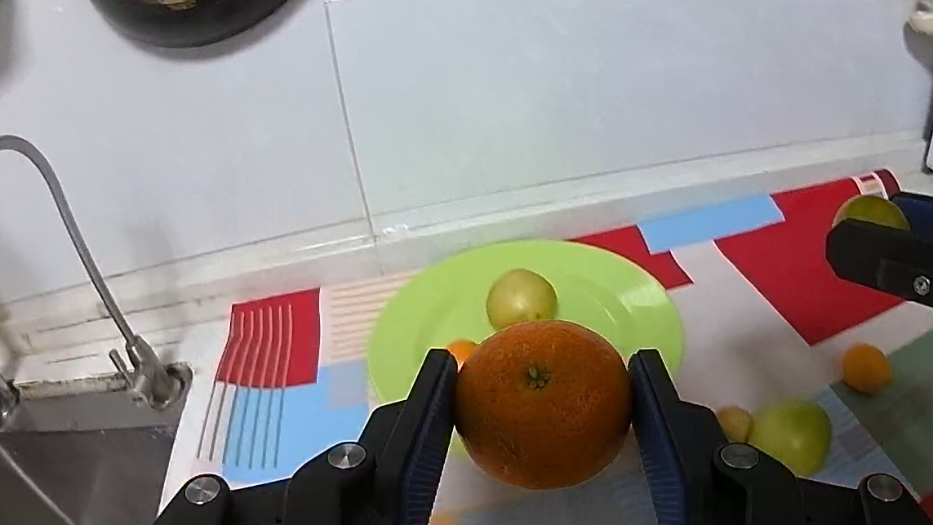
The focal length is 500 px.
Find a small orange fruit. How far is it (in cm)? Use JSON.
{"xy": [540, 407], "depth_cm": 9.4}
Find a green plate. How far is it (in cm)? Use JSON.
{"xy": [604, 292], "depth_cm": 38.4}
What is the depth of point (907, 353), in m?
0.304
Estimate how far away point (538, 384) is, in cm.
9.6
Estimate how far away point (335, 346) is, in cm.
35.9
